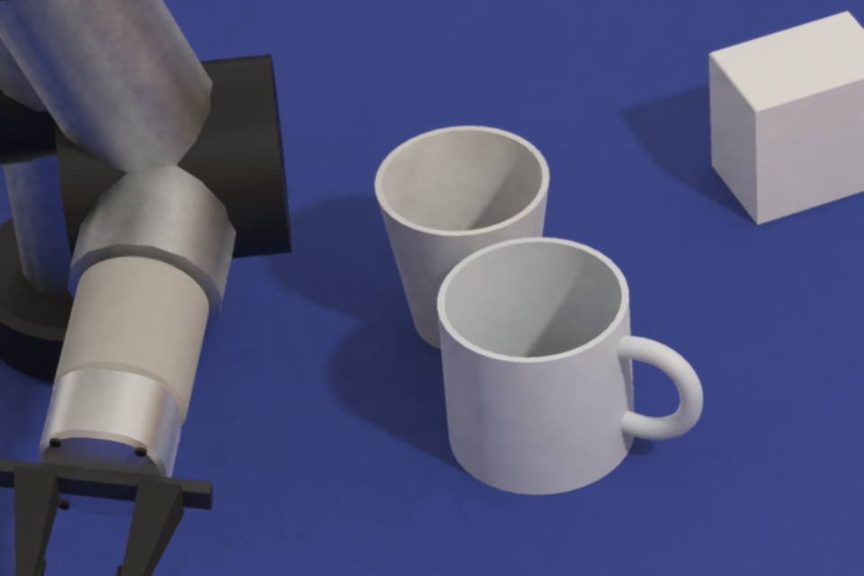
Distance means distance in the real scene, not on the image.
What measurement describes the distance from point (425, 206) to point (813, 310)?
0.185 m

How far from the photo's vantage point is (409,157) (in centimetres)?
169.6

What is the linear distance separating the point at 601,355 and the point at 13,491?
273 millimetres

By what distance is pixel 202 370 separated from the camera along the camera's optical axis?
1.707 meters

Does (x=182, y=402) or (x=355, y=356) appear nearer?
(x=182, y=402)

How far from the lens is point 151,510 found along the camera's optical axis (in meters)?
1.453

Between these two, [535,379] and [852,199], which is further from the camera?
[852,199]

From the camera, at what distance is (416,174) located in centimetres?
170.2

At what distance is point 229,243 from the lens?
1.538 metres

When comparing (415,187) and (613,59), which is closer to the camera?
(415,187)

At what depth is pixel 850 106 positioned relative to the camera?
5.692 feet

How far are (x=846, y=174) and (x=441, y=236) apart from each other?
0.227 m

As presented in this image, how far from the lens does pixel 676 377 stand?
1594 mm

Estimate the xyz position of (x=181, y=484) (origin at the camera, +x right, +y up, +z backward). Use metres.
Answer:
(-0.098, -0.077, -1.459)

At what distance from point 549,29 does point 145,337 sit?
46.6 centimetres

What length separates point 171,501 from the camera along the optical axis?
145.5 centimetres

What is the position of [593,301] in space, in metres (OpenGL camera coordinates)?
(0.072, -0.006, -1.648)
